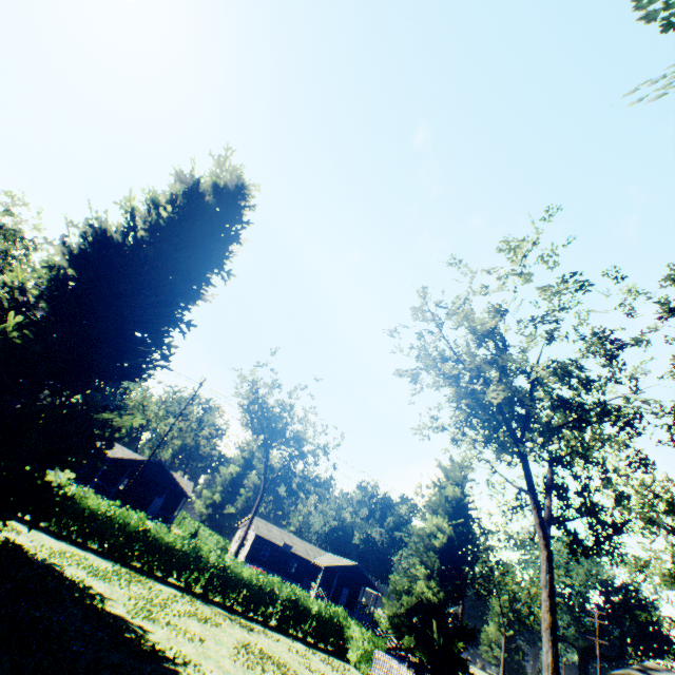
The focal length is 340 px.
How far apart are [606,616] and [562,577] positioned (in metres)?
13.2

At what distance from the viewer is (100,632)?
9.22m

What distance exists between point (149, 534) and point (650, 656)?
107110 millimetres

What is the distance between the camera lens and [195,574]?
65.8 ft

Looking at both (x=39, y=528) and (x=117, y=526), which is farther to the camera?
(x=117, y=526)

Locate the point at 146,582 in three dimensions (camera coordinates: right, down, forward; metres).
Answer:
(-9.06, 11.60, 15.97)

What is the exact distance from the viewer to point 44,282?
13109 millimetres

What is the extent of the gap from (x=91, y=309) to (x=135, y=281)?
6.54 ft

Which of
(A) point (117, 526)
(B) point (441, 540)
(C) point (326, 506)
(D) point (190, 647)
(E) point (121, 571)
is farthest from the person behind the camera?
(C) point (326, 506)

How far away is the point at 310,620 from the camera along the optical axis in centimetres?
2109

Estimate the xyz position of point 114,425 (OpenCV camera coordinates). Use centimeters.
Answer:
(-1019, 402, 1541)

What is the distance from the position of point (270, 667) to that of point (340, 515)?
62.8m

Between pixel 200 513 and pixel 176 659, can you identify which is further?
pixel 200 513

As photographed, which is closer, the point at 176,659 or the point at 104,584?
the point at 176,659

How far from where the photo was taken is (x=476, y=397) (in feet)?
63.6

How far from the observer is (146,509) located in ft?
142

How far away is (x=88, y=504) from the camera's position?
18141mm

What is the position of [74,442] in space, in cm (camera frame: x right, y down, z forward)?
(-958, 382, 1228)

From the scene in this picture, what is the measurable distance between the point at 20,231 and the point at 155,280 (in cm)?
2538

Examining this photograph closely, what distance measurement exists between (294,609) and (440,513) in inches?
527

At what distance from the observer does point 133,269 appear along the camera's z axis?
14.9m

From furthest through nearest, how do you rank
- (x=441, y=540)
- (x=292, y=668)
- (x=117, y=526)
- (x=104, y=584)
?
(x=441, y=540), (x=117, y=526), (x=292, y=668), (x=104, y=584)

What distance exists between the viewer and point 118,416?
15391mm
